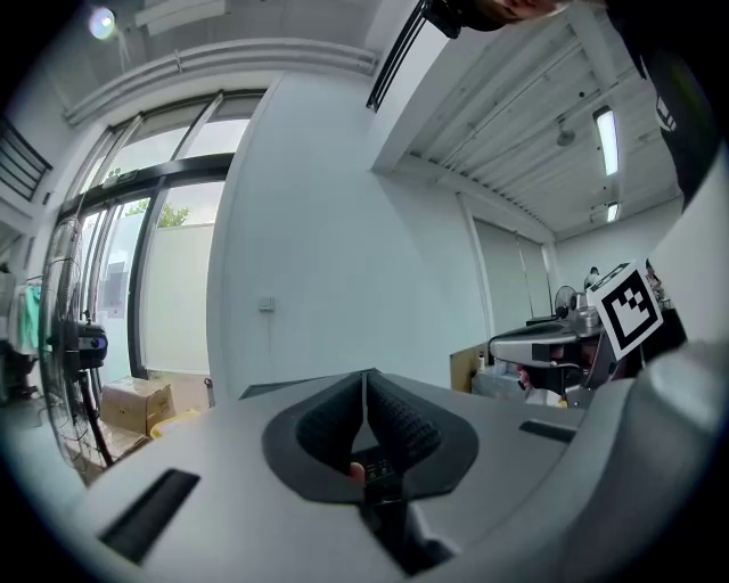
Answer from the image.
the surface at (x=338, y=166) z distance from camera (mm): 1324
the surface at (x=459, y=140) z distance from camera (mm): 1375
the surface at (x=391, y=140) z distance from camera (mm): 1089
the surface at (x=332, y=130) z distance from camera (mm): 1397
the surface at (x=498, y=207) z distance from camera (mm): 2087
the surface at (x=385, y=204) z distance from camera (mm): 1395
